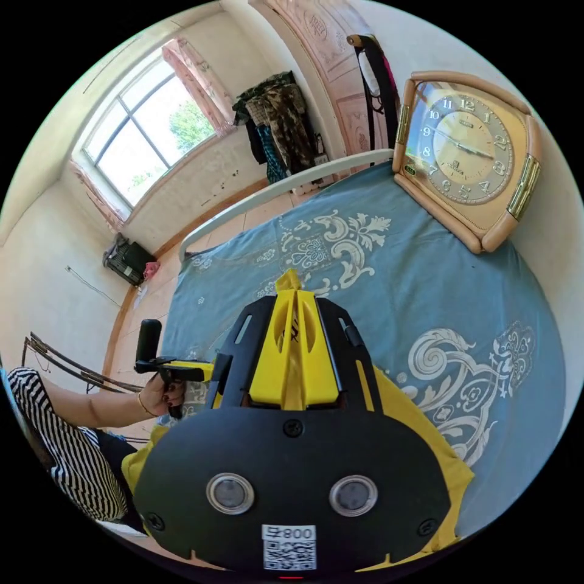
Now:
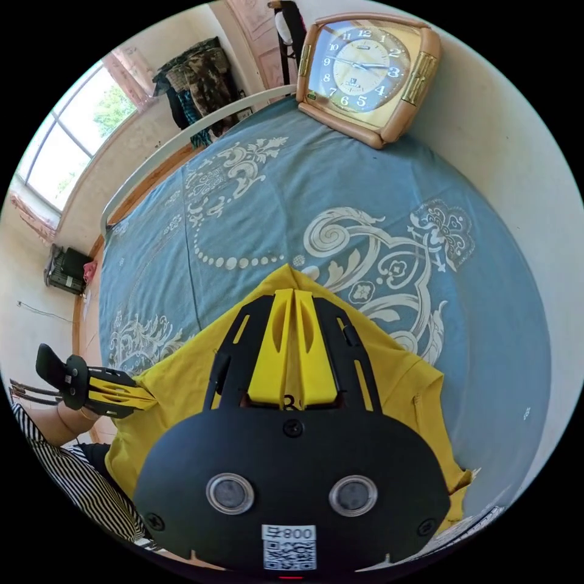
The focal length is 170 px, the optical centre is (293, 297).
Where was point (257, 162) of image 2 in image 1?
[363, 247]
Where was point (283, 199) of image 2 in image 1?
[394, 308]
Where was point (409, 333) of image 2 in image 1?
[464, 445]
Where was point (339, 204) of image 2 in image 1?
[443, 325]
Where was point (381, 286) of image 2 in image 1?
[458, 409]
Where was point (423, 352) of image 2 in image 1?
[468, 458]
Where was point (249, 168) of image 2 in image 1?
[354, 251]
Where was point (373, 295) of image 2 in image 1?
[450, 417]
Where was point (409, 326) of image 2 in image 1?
[466, 440]
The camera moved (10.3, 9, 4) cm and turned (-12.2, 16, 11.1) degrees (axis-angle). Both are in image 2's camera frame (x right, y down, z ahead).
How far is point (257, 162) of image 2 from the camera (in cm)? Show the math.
Match in image 1: (363, 247)
Lens distortion: too large to triangulate
Depth ≈ 29.7 cm
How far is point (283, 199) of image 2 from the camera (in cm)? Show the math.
Match in image 1: (394, 308)
Lens distortion: too large to triangulate
Depth ≈ 25.0 cm
